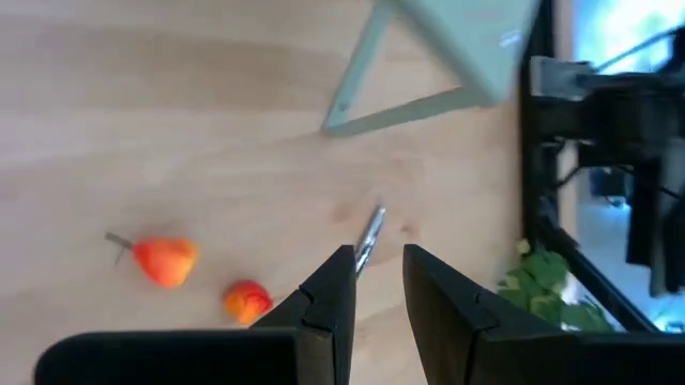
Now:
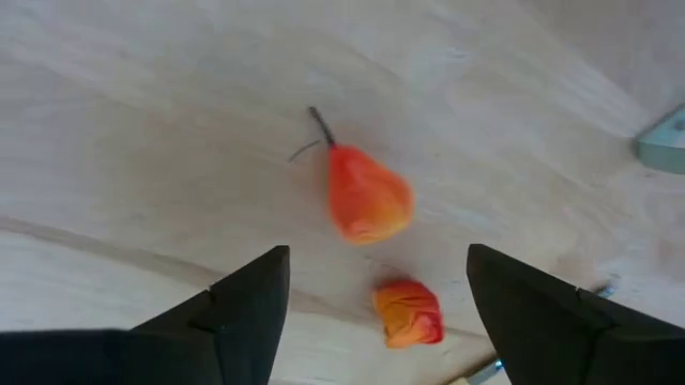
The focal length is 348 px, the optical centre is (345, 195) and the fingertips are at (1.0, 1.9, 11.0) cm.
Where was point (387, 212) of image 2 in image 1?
[177, 263]
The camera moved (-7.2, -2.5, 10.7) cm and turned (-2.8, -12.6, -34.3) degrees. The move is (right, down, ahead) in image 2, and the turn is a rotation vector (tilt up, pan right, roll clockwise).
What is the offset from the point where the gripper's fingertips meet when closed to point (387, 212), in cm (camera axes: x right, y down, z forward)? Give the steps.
Match in image 1: (177, 263)
Lens distortion: small
Without the rotation = (177, 263) rotated by (2.8, 12.6, 34.3) degrees = (257, 165)
Disparity in x = 257 − 387 = -130 px
Pixels from centre = 257 − 345 = -88 px
Depth = (focal length × move right − pixels from centre × move ahead) ÷ disparity = (348 × (-7.2) − (-88) × 10.7) ÷ (-130) = (-2505.6 − (-941.6)) ÷ (-130) = -1564 ÷ (-130) = 12.0 cm
Right of the camera = (x − centre x) × depth ÷ focal length = (387 − 345) × 12.0 ÷ 348 = 1.4 cm
Down from the camera = (y − centre y) × depth ÷ focal length = (212 − 195) × 12.0 ÷ 348 = 0.6 cm
From the fingertips = (right, down, depth) − fingertips = (1.4, 0.6, 12.0) − (1.0, 1.9, 11.0) = (0.4, -1.3, 1.0) cm
Is that point where the fingertips would close? no
